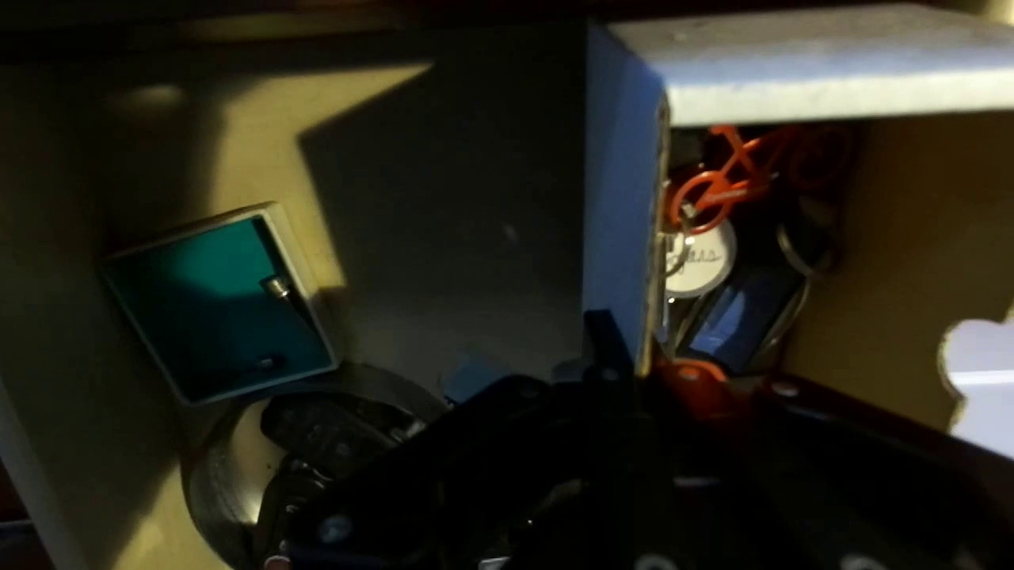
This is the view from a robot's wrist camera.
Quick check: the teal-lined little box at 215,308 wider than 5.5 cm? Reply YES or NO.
YES.
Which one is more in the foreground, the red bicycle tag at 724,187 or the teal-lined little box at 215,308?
The red bicycle tag.
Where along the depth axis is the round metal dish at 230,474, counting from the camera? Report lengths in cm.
27 cm.
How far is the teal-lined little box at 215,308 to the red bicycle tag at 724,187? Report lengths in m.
0.20 m.
